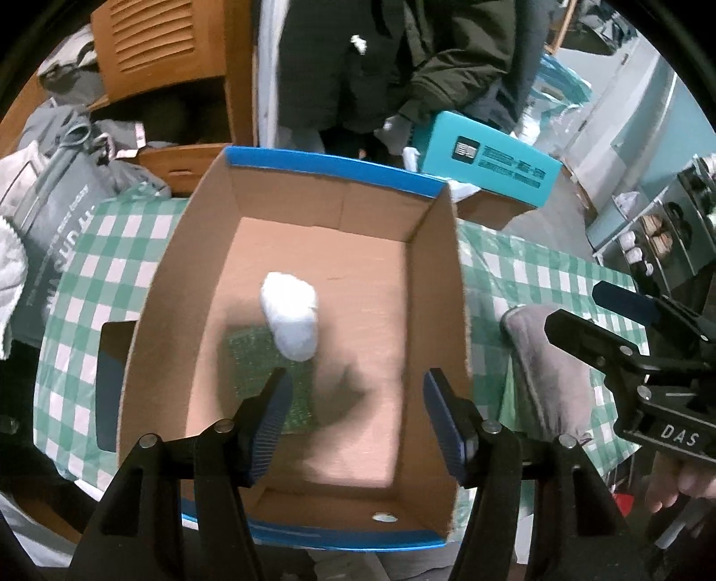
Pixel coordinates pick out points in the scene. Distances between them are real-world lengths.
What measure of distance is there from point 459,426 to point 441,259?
0.588 ft

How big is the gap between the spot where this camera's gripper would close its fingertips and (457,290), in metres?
0.11

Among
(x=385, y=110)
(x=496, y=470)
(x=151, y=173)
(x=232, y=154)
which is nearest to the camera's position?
(x=496, y=470)

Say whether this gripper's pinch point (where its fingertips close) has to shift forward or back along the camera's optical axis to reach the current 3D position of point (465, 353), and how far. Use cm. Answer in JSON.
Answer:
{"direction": "forward", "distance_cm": 4.1}

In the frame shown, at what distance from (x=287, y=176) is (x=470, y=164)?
391 millimetres

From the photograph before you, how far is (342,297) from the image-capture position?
11.56 inches

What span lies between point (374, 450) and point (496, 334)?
0.20 meters

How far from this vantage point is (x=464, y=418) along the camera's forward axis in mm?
79

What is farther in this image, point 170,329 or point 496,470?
point 170,329

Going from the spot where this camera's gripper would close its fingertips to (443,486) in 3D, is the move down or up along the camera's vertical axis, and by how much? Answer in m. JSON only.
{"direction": "down", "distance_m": 0.092}

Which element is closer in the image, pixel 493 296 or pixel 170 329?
pixel 170 329

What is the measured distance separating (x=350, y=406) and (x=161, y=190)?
818 mm

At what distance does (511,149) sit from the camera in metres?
0.43

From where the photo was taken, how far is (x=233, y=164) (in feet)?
0.76

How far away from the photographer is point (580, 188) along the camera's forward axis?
1254mm

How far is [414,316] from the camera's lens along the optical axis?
0.922 ft

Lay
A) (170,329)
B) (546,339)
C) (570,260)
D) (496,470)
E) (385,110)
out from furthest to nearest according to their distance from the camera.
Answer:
1. (385,110)
2. (570,260)
3. (546,339)
4. (170,329)
5. (496,470)

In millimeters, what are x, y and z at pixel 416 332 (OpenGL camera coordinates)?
(60, -31, -268)

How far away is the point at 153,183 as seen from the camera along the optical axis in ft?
1.95

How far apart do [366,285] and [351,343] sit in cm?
6.9

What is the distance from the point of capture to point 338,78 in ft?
1.24

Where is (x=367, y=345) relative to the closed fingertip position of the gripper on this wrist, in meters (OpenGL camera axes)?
(0.012, -0.010, -0.147)

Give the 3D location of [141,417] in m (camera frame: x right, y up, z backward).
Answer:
(-0.157, -0.085, -0.141)

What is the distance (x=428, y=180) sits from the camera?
236 millimetres

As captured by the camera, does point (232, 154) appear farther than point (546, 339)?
No

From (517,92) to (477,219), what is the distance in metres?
0.34

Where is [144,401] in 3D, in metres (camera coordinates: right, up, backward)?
(-0.156, -0.074, -0.147)
